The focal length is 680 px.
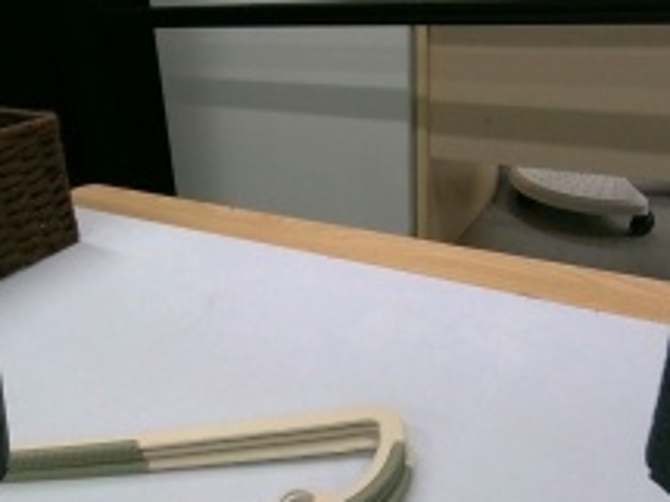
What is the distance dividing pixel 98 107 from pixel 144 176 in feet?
0.72

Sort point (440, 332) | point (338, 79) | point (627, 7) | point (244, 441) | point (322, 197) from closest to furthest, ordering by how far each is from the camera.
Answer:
point (244, 441)
point (440, 332)
point (627, 7)
point (338, 79)
point (322, 197)

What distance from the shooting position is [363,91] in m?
1.60

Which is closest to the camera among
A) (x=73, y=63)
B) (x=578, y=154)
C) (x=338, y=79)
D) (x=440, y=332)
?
(x=440, y=332)

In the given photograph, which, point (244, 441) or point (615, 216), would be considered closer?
point (244, 441)

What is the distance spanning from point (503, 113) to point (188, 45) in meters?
0.82

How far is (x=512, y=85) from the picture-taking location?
148.9 centimetres

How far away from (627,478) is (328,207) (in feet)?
4.87

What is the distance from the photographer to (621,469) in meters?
0.33

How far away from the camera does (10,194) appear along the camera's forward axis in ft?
1.76

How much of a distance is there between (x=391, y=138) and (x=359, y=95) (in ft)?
0.41

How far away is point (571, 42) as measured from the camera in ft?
4.59

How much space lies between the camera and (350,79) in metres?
1.60

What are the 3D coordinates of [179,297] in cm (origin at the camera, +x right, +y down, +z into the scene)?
(-11.8, 3.5, 50.1)

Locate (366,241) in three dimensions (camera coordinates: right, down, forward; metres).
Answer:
(0.026, -0.008, 0.606)

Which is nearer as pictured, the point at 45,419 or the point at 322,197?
the point at 45,419

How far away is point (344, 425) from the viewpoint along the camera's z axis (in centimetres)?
34.8

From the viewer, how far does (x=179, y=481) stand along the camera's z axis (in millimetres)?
331

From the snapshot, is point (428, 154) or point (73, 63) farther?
point (428, 154)

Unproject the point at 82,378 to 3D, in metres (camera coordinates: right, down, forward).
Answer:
(-0.161, 0.081, 0.413)

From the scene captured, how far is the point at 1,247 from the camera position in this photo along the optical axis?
53.7cm

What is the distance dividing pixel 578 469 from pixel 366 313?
7.01 inches

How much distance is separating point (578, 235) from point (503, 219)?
0.21 meters
